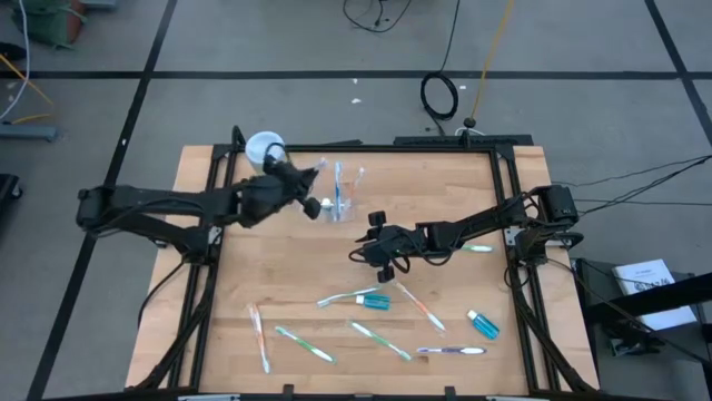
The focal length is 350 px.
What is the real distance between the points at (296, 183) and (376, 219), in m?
0.23
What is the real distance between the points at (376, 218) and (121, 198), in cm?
54.0
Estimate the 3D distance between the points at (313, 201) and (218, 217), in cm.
20.0
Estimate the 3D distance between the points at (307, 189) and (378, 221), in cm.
19.6
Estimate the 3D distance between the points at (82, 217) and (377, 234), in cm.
62.6
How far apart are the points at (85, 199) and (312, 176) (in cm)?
46.0
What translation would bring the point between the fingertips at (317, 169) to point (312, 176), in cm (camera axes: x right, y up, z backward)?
-1.0, -1.8, 2.6
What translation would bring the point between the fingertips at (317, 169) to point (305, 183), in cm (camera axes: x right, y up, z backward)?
-2.1, -3.6, 6.3
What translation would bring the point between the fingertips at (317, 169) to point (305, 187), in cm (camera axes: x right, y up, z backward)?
-2.2, -4.6, 6.0
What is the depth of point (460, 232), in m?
0.77
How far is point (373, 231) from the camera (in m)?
0.89
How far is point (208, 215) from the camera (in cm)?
71.6
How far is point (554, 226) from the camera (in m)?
0.67
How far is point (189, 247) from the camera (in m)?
0.89
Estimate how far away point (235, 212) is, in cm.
71.9
